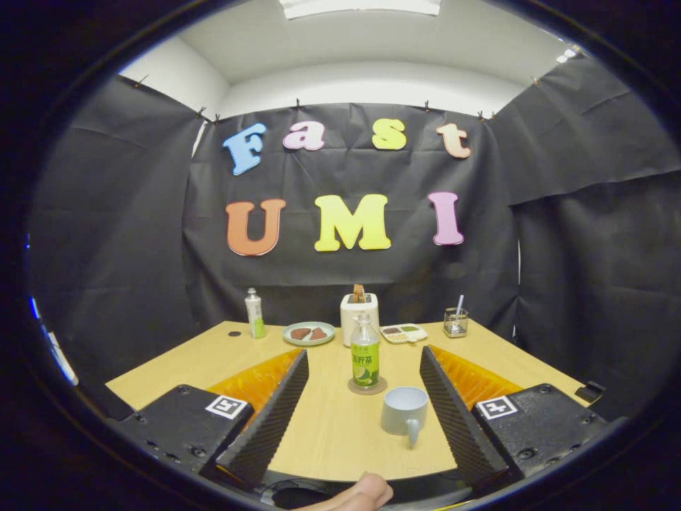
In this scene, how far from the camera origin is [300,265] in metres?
1.007

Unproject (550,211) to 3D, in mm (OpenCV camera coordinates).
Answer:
(947, -247, 687)

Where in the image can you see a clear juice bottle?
[364,353]

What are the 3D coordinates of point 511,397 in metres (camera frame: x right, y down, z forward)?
(0.068, 0.068, 0.054)

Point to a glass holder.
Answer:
(455,322)

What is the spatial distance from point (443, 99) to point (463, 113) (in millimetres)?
174

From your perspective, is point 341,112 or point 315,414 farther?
point 341,112

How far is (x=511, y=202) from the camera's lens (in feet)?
3.132

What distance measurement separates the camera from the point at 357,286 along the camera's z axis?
2.570 feet

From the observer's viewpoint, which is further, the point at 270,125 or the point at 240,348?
the point at 270,125

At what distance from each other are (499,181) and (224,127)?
1668 mm

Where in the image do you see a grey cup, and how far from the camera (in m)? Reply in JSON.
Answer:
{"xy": [403, 411], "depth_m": 0.246}

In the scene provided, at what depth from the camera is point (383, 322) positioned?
0.974m

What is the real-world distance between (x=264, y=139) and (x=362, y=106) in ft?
1.974

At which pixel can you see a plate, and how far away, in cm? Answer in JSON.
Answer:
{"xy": [309, 332], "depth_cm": 81.8}

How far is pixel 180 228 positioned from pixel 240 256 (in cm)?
37.8

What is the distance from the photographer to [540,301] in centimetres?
76.4

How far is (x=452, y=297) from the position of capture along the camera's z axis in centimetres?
97.7

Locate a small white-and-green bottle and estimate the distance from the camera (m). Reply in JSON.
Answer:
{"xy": [254, 314], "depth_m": 0.761}

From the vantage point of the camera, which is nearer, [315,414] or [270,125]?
[315,414]

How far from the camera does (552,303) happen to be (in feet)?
2.235

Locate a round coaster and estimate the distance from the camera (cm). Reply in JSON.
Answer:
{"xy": [366, 391], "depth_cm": 40.7}

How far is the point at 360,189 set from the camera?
1.040 meters
